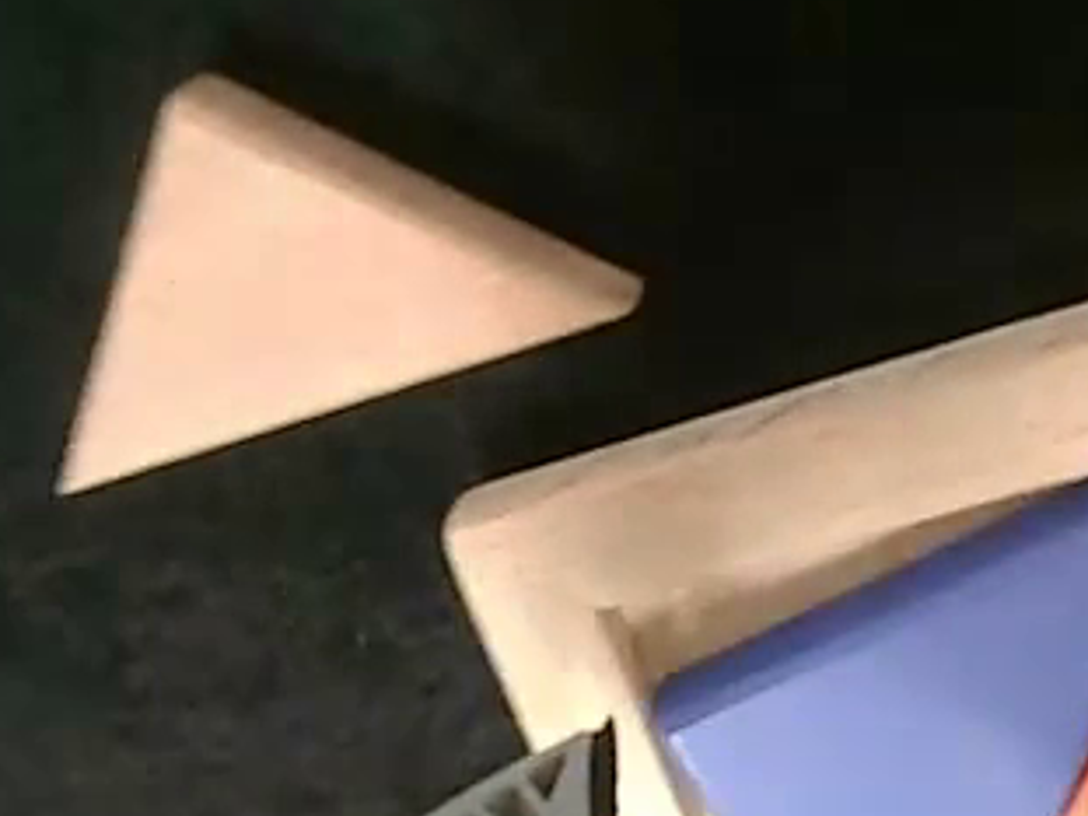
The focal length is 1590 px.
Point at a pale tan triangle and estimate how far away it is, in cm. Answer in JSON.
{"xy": [285, 285], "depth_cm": 11.2}
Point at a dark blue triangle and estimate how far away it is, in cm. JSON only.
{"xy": [928, 751], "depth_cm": 12.7}
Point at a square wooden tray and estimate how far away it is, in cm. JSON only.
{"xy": [1016, 390], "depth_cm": 11.3}
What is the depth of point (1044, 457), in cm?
11.6
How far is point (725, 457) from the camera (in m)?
0.12
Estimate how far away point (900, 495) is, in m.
0.12
